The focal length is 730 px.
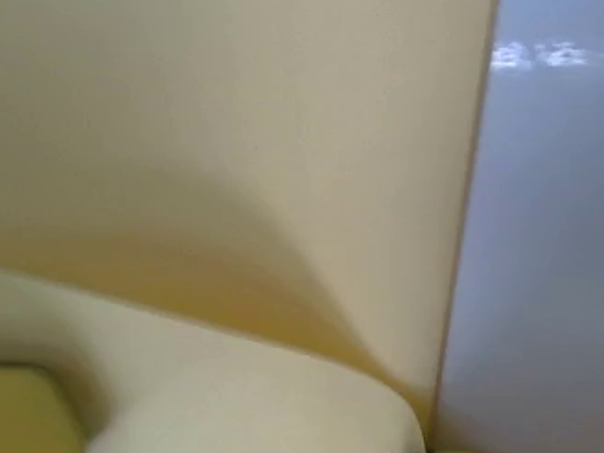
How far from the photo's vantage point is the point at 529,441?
0.263ft

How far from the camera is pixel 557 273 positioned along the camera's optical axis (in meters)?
0.073

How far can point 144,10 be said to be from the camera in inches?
4.27

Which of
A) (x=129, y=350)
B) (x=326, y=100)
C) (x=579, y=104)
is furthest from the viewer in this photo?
(x=129, y=350)

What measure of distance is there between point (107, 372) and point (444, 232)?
65mm

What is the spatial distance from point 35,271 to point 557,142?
89 mm

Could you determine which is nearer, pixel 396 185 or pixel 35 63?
pixel 396 185

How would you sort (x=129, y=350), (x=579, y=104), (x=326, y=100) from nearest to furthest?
(x=579, y=104), (x=326, y=100), (x=129, y=350)

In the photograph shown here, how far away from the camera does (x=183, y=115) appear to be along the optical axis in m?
0.107

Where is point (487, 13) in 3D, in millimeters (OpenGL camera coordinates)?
(19, 21, -71)

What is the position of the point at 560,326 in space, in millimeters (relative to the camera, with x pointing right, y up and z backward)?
(27, -11, -74)

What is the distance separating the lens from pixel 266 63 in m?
0.094

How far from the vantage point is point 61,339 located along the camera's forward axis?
121 mm

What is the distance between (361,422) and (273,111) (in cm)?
4.3

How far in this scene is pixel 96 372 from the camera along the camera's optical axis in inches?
4.79

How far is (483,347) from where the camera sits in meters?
0.082

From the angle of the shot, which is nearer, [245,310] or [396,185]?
[396,185]

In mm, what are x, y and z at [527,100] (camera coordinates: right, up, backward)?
(23, 13, -71)

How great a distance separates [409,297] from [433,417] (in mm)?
16

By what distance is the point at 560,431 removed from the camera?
7.7 cm

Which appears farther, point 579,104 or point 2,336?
point 2,336

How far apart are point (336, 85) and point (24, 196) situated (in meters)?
0.066

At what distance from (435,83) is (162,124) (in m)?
0.048
